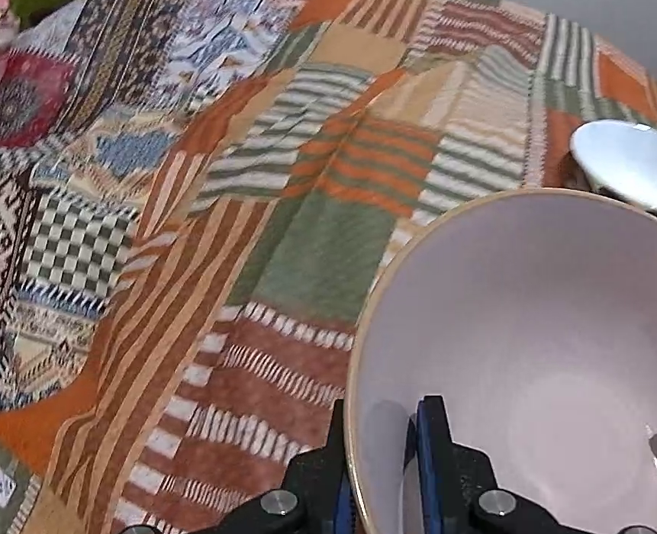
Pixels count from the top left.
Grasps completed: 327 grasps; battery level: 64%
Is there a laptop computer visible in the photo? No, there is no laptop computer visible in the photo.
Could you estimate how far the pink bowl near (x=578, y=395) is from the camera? It's 14.3 centimetres away.
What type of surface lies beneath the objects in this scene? A patterned patchwork fabric cover
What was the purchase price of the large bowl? The photo cannot show its price.
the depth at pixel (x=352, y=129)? It's 38.6 centimetres away.
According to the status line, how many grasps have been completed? 327 grasps
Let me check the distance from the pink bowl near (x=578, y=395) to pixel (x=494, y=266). I'd say 5.8 centimetres.
